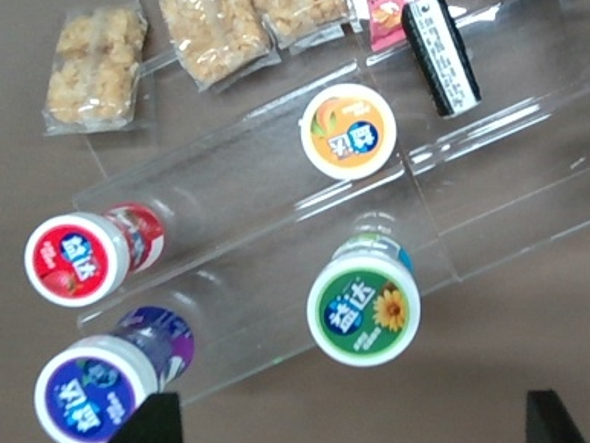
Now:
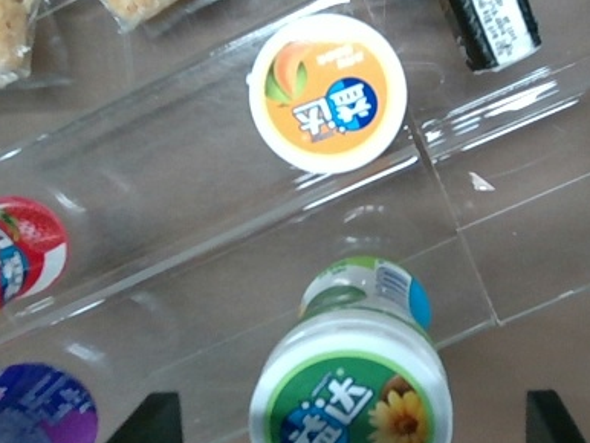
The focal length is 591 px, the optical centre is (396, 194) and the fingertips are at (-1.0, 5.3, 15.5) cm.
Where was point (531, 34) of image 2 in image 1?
[474, 93]
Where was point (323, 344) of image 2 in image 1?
[348, 264]
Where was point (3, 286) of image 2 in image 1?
[134, 257]
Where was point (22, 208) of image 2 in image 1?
[137, 210]
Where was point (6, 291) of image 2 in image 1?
[135, 261]
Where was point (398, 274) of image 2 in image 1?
[390, 240]
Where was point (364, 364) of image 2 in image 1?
[371, 274]
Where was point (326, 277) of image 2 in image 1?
[346, 243]
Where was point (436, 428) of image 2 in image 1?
[410, 311]
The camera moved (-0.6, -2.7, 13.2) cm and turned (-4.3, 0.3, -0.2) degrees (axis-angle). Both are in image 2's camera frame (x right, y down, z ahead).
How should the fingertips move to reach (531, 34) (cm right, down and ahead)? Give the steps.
Match in image 1: (474, 93)
Lens distortion: small
With the camera's turn undone = (474, 93) rotated by (4.3, -0.3, 0.2) degrees = (472, 47)
Disparity in x = 472 − 531 = -59 px
Pixels from centre = 472 − 396 = 76 px
Depth = (focal length × move right − pixels from centre × move ahead) ÷ disparity = (591 × (-0.6) − 76 × 13.2) ÷ (-59) = (-354.6 − 1003.2) ÷ (-59) = -1357.8 ÷ (-59) = 23.0 cm
Right of the camera = (x − centre x) × depth ÷ focal length = (531 − 396) × 23.0 ÷ 591 = 5.3 cm
Down from the camera = (y − centre y) × depth ÷ focal length = (34 − 194) × 23.0 ÷ 591 = -6.2 cm
Offset = (right, down, depth) − fingertips = (5.3, -6.2, 23.0) − (-1.0, 5.3, 15.5) = (6.3, -11.5, 7.5) cm
Would closing now pinch that exact spot? no
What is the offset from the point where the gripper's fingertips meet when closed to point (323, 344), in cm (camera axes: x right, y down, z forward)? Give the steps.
Match in image 1: (348, 264)
Lens distortion: small
With the camera's turn undone = (348, 264) rotated by (4.3, -0.3, 0.2) degrees = (345, 219)
Disparity in y = 219 − 344 = -125 px
Pixels from centre = 219 − 194 = 25 px
Depth = (focal length × move down − pixels from centre × move ahead) ÷ disparity = (591 × (-2.7) − 25 × 13.2) ÷ (-125) = (-1595.7 − 330) ÷ (-125) = -1925.7 ÷ (-125) = 15.4 cm
Right of the camera = (x − centre x) × depth ÷ focal length = (323 − 396) × 15.4 ÷ 591 = -1.9 cm
Down from the camera = (y − centre y) × depth ÷ focal length = (344 − 194) × 15.4 ÷ 591 = 3.9 cm
Offset = (right, down, depth) − fingertips = (-1.9, 3.9, 15.4) − (-1.0, 5.3, 15.5) = (-0.9, -1.4, -0.1) cm
Would closing now pinch that exact spot? maybe
